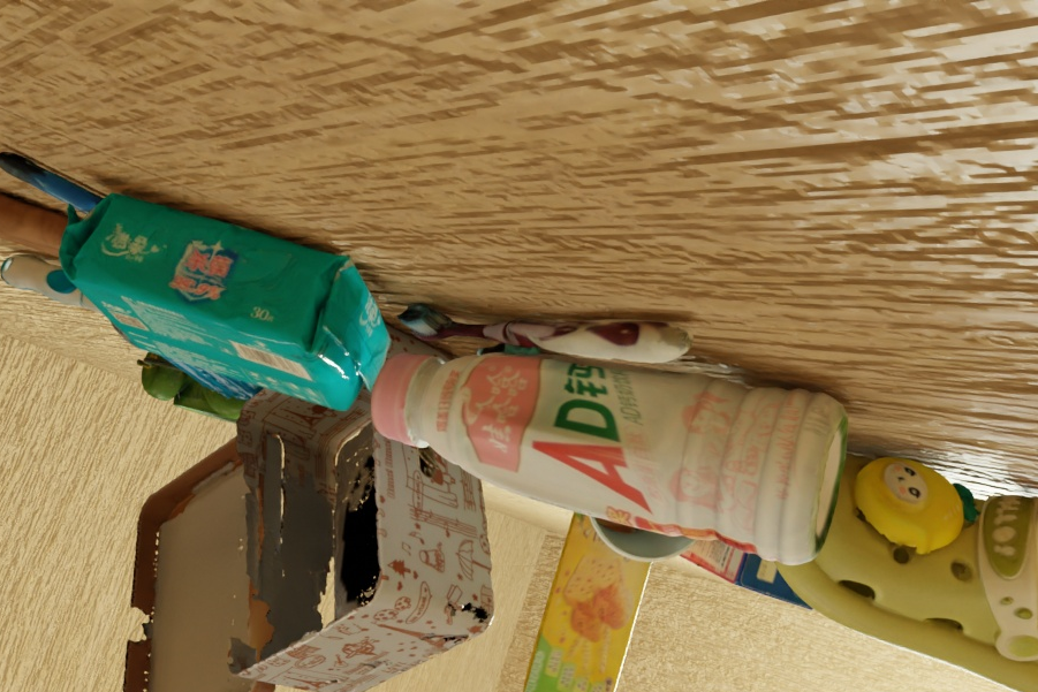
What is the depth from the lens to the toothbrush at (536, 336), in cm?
43.6
